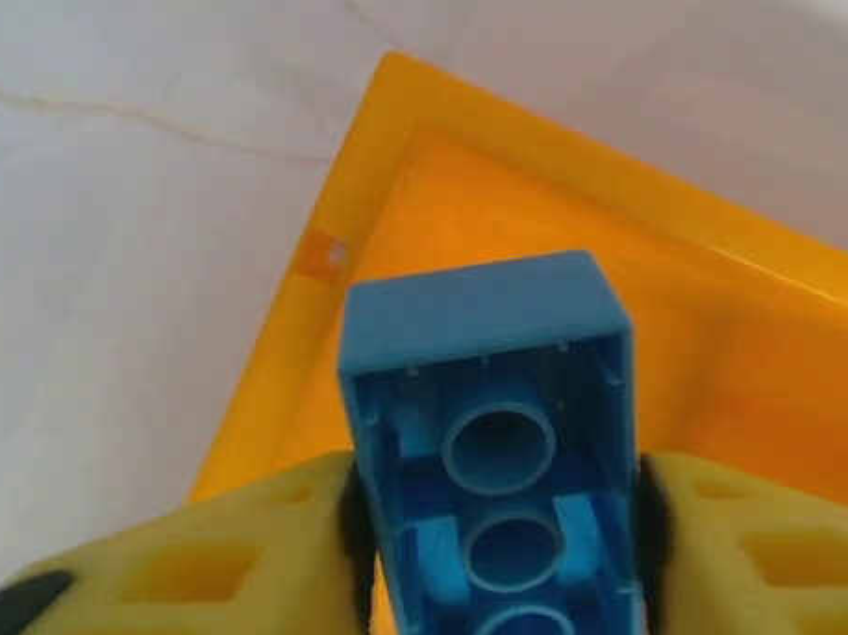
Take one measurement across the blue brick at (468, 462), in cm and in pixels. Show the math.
Real span ≈ 3.1 cm
Edge pixels: (359, 466), (633, 457)
Span in pixels = √((633 − 359)² + (466 − 457)²) = 274 px
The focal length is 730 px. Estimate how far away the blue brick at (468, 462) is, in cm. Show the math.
Depth = focal length × real span ÷ span in pixels = 730 × 3.1 ÷ 274 = 8.3 cm
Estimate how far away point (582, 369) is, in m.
0.086
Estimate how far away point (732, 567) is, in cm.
6.3
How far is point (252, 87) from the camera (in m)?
0.187
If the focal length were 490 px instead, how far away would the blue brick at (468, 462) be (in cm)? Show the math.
Depth = focal length × real span ÷ span in pixels = 490 × 3.1 ÷ 274 = 5.5 cm
